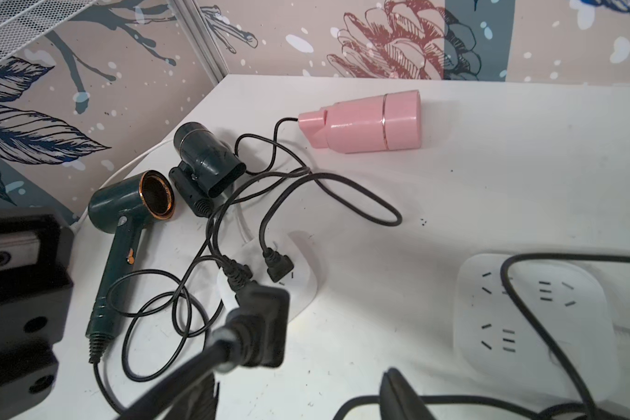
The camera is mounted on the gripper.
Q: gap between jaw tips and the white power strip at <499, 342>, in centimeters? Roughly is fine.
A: Roughly 21 cm.
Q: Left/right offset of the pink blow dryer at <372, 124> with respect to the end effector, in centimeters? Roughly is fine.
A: Right by 9 cm.
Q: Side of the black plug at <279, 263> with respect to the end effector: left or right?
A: Left.
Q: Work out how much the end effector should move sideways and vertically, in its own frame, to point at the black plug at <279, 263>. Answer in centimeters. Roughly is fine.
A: Left by 2 cm, down by 10 cm.
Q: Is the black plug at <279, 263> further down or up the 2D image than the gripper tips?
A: Up.
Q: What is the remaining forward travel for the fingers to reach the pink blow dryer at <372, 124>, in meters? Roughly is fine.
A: Roughly 0.33 m.
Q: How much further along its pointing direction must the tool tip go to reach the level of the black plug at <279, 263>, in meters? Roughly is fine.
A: Roughly 0.20 m.
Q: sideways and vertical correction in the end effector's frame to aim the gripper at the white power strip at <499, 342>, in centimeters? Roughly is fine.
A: Right by 15 cm, down by 10 cm.
